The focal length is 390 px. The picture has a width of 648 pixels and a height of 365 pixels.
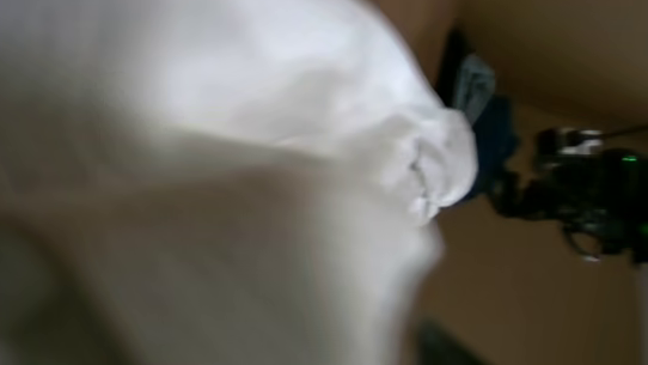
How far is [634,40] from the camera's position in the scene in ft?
2.158

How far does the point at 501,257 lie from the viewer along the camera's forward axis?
95.5 centimetres

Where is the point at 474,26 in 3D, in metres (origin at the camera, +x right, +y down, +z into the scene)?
(0.275, -0.286, 0.735)

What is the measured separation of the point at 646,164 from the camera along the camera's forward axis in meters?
0.550

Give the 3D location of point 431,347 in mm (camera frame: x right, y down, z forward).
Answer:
(21, 32, 76)

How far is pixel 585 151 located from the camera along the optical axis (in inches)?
20.52

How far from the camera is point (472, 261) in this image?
0.973 meters

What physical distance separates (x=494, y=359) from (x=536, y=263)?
0.249m

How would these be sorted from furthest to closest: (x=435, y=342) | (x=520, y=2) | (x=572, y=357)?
(x=572, y=357)
(x=520, y=2)
(x=435, y=342)

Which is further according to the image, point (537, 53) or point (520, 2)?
point (537, 53)

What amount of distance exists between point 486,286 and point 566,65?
1.704 feet

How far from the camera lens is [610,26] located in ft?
2.118

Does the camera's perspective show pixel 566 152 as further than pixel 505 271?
No

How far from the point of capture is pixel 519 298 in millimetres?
933

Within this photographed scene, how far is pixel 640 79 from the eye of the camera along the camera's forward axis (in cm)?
73.8

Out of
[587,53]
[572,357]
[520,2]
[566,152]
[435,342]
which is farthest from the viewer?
[572,357]

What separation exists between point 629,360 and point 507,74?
2.189ft

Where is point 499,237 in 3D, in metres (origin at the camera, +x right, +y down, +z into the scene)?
(0.426, 0.135, 0.961)

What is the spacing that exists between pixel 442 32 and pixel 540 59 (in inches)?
12.74

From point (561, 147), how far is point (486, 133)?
17.6cm

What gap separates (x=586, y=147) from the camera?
52.7 cm

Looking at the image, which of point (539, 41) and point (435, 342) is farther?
point (539, 41)

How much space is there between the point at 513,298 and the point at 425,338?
0.987 m
